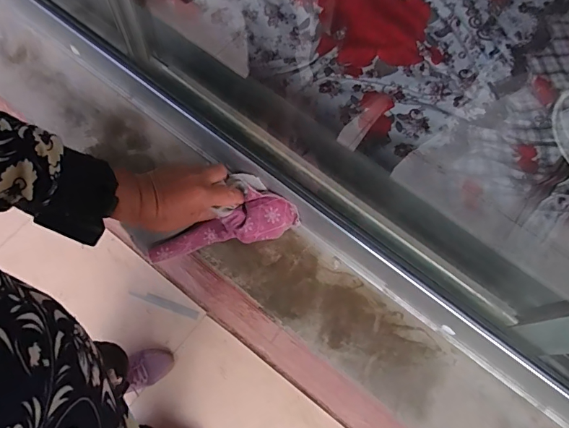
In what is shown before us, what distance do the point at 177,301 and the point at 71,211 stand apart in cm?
85.2

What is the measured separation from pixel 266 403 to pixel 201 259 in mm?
799

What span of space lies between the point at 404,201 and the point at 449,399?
253 mm

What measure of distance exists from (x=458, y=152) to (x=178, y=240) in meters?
0.614

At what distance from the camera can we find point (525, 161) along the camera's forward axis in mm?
881

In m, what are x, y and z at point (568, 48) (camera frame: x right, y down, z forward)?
(0.693, -0.404, 1.016)

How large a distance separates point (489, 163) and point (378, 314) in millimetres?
507

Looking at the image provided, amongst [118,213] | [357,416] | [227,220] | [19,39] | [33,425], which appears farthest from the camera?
[357,416]

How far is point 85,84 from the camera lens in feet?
2.006

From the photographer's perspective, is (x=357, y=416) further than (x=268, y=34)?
Yes

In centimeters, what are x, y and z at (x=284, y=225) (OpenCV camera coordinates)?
(0.0, 1.5, 52.9)

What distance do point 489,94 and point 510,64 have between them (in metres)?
0.121

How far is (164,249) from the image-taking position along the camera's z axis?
1.674 ft

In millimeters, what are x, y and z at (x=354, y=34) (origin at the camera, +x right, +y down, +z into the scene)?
(156, -403, 935)

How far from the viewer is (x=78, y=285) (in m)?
1.225

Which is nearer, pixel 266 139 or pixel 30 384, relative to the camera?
pixel 30 384

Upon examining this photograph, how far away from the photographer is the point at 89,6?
664mm

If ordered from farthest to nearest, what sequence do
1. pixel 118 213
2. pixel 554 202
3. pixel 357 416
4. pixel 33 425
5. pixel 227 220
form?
pixel 357 416
pixel 554 202
pixel 227 220
pixel 118 213
pixel 33 425

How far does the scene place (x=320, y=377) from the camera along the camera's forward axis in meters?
1.179

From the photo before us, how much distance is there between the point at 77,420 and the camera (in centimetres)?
21.8

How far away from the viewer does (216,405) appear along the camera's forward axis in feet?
3.842

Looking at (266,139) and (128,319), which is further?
(128,319)

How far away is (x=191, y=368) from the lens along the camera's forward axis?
3.916ft
